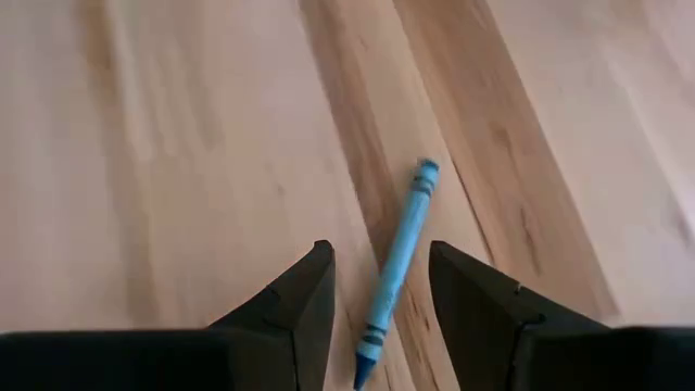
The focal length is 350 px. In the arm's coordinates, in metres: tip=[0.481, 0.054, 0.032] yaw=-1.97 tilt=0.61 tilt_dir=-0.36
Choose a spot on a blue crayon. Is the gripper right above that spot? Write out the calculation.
Blue crayon: at (394, 272)
Going straight down, the gripper lands at: (383, 261)
Offset right in the picture ≈ 0.005 m
Offset up in the picture ≈ -0.003 m
Picture right, in the arm's axes = (cos(yaw), sin(yaw)) = (cos(-1.97), sin(-1.97)) = (-0.389, -0.921)
Picture up, in the arm's axes = (-sin(yaw), cos(yaw)) = (0.921, -0.389)
Move = offset right · picture right + offset up · picture up = 0.005 · (-0.389, -0.921) + (-0.003) · (0.921, -0.389) = (-0.005, -0.003) m
Target = tip + move = (0.481, 0.054) + (-0.005, -0.003) = (0.476, 0.051) m
Distance to move = √((-0.005)² + (-0.003)²) = 0.006 m
Lined up (within 0.02 m)? 0.006 < 0.02, so yes
